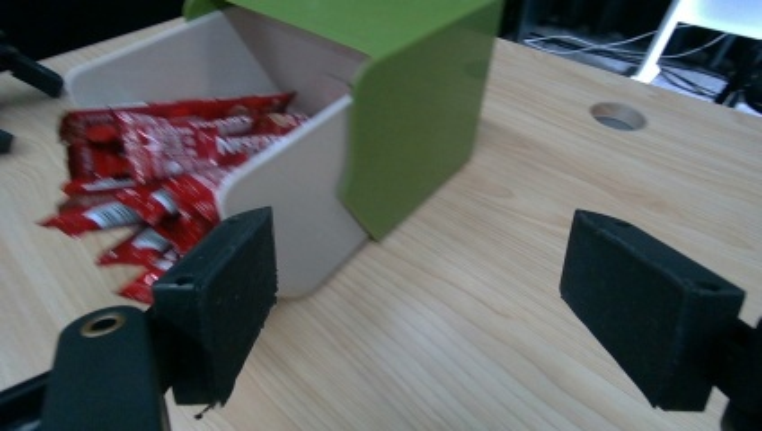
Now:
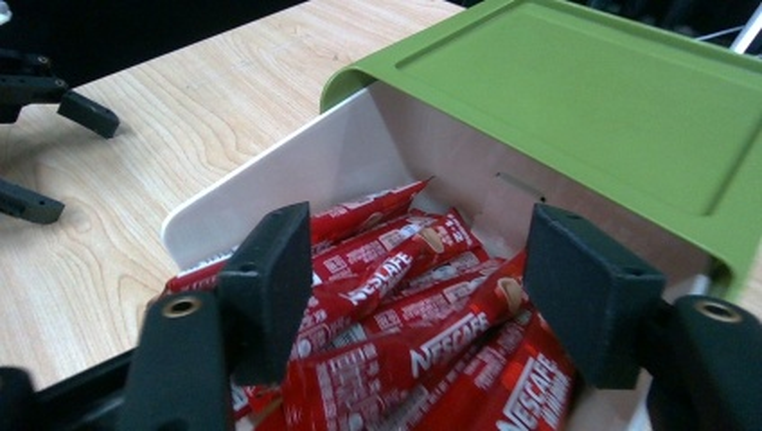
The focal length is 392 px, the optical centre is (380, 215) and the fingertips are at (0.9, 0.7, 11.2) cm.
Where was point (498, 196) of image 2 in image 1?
[327, 92]
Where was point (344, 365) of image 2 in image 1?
[167, 132]
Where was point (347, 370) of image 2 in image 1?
[169, 135]
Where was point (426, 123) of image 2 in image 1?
[276, 41]
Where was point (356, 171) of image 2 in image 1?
[227, 76]
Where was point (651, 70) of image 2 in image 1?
out of view
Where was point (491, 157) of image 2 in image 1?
[319, 61]
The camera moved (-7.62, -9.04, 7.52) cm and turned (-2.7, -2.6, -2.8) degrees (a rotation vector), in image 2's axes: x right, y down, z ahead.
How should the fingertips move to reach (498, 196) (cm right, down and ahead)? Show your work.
Same point in image 1: (327, 92)
Lens distortion: small
Without the rotation = (327, 92) rotated by (2.7, 2.6, 2.8) degrees = (351, 70)
Disparity in x = 351 - 498 = -147 px
Pixels from centre = 351 - 380 = -29 px
Depth = (focal length * move right - pixels from centre * move ahead) / disparity = (392 * (-7.62) - (-29) * 7.52) / (-147) = (-2987.04 - (-218.08)) / (-147) = -2768.96 / (-147) = 18.8 cm
Right of the camera = (x - centre x) * depth / focal length = (498 - 380) * 18.8 / 392 = 5.7 cm
Down from the camera = (y - centre y) * depth / focal length = (196 - 215) * 18.8 / 392 = -0.9 cm
Offset = (right, down, depth) - fingertips = (5.7, -0.9, 18.8) - (0.9, 0.7, 11.2) = (4.8, -1.6, 7.6) cm
Between the fingers? no
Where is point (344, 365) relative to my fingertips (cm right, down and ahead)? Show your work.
Same point in image 1: (167, 132)
Lens distortion: small
Without the rotation = (167, 132) rotated by (2.7, 2.6, 2.8) degrees = (192, 105)
Disparity in y = 105 - 365 = -260 px
Pixels from centre = 105 - 215 = -110 px
Depth = (focal length * move down - pixels from centre * move ahead) / disparity = (392 * (-9.04) - (-110) * 7.52) / (-260) = (-3543.68 - (-827.2)) / (-260) = -2716.48 / (-260) = 10.4 cm
Right of the camera = (x - centre x) * depth / focal length = (344 - 380) * 10.4 / 392 = -1.0 cm
Down from the camera = (y - centre y) * depth / focal length = (365 - 215) * 10.4 / 392 = 4.0 cm
Offset = (right, down, depth) - fingertips = (-1.0, 4.0, 10.4) - (0.9, 0.7, 11.2) = (-1.9, 3.3, -0.8) cm
Between the fingers? no
